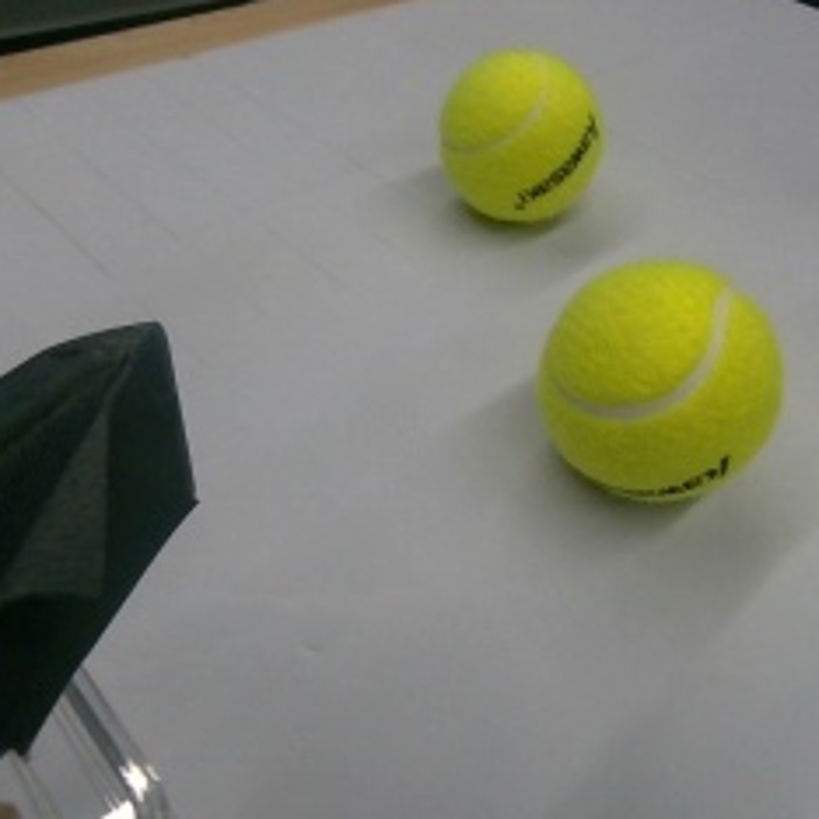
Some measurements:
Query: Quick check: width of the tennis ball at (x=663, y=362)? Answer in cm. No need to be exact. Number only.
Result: 6
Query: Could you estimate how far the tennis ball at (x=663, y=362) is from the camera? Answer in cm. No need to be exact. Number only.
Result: 19
